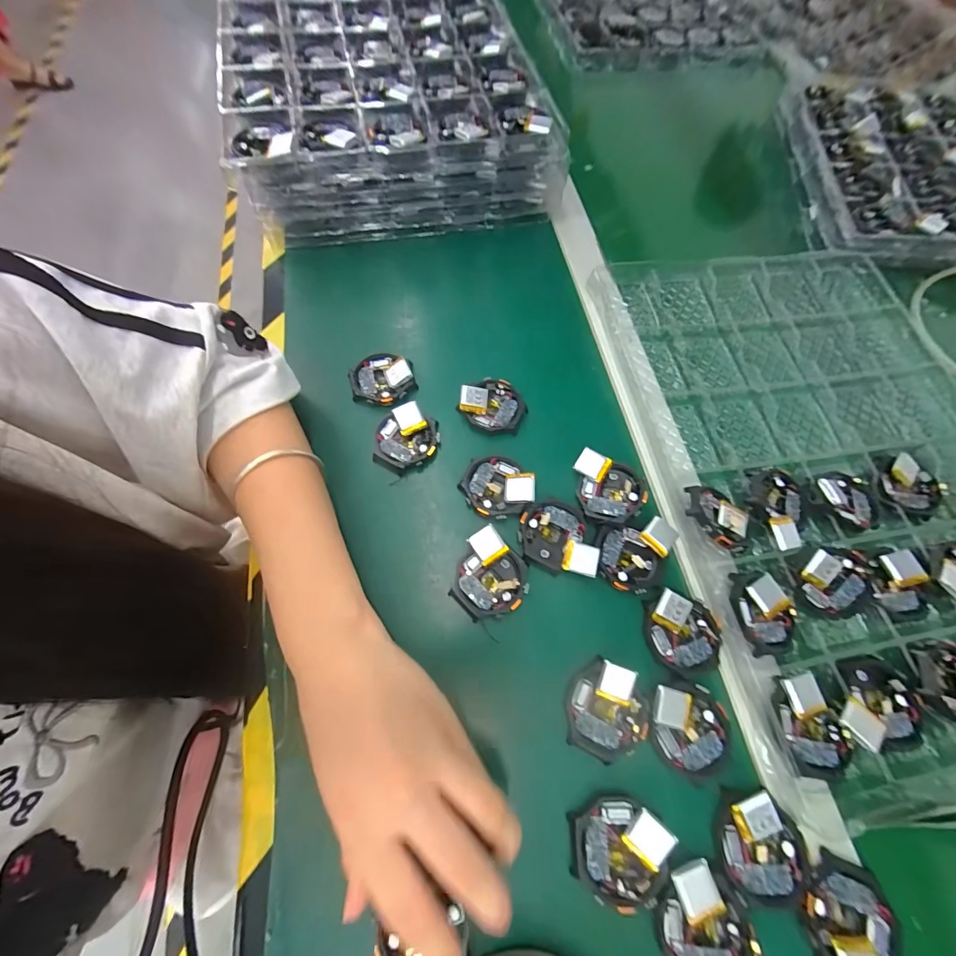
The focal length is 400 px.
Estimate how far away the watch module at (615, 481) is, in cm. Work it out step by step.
Opposite edges: (573, 464), (647, 501)
Physical size ≈ 6.2 cm
Size in pixels = sqrt((647 - 573)^2 + (501 - 464)^2) = 83 px
Distance = focal length * physical size / size in pixels = 400 * 6.2 / 83 = 29.9 cm
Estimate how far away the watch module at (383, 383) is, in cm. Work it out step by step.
Opposite edges: (348, 380), (415, 380)
Physical size ≈ 5.6 cm
Size in pixels = 415 - 348 = 67 px
Distance = focal length * physical size / size in pixels = 400 * 5.6 / 67 = 33.4 cm
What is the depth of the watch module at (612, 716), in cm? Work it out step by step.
Opposite edges: (607, 660), (607, 764)
Physical size ≈ 6.3 cm
Size in pixels = 764 - 660 = 104 px
Distance = focal length * physical size / size in pixels = 400 * 6.3 / 104 = 24.2 cm
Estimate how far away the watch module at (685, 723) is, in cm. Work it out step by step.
Opposite edges: (689, 683), (690, 775)
Physical size ≈ 5.6 cm
Size in pixels = sqrt((690 - 689)^2 + (775 - 683)^2) = 92 px
Distance = focal length * physical size / size in pixels = 400 * 5.6 / 92 = 24.3 cm
